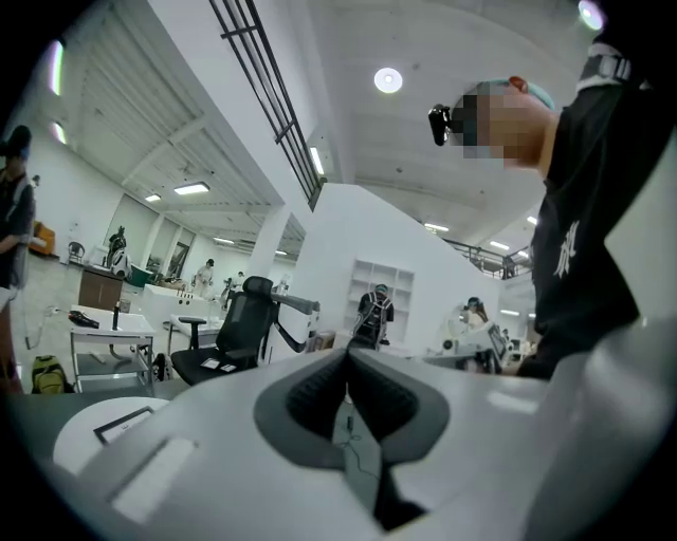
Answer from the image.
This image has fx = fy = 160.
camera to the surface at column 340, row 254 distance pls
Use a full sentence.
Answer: Relative to the camera, the surface at column 340, row 254 sits at a depth of 2.81 metres.
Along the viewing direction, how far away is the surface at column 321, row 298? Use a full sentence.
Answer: The distance from the camera to the surface at column 321, row 298 comes out to 2.61 metres.
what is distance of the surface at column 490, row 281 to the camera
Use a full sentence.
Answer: From where the picture was taken, the surface at column 490, row 281 is about 2.62 metres away.
